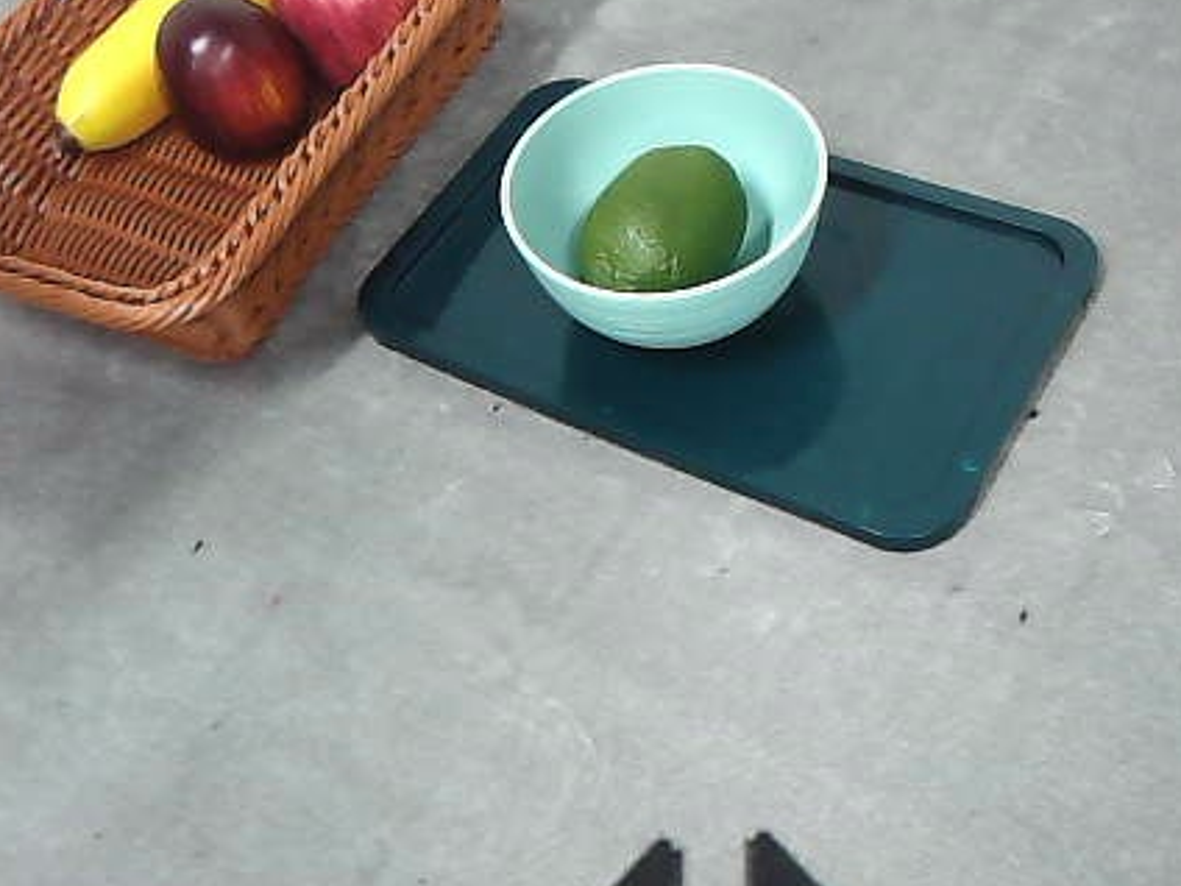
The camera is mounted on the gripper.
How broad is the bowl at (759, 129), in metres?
0.117 metres wide.
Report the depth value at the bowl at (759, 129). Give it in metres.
Its depth is about 0.484 metres.
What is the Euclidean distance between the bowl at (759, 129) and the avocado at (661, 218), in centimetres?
I'd say 6.1 centimetres.
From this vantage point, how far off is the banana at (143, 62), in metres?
Around 0.541 metres.
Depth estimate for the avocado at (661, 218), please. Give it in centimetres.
Looks like 45.9 centimetres.
